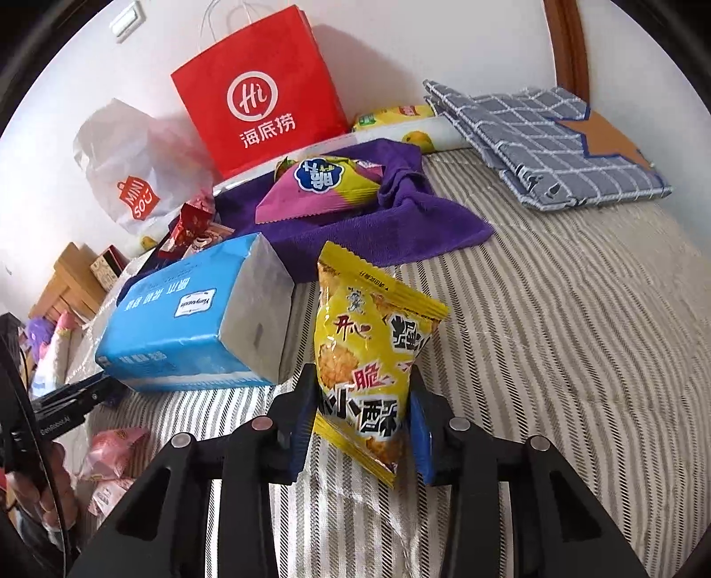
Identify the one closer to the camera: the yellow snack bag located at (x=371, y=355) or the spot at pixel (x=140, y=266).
The nearer one is the yellow snack bag located at (x=371, y=355).

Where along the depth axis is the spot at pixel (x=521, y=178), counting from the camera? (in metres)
0.188 m, roughly.

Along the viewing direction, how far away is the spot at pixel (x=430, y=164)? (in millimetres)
It's 298 mm away.

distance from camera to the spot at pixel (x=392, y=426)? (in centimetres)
It's 9.6 cm away.

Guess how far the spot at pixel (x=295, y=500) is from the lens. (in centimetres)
10.1 cm, roughly.

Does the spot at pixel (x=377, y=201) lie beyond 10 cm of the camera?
Yes

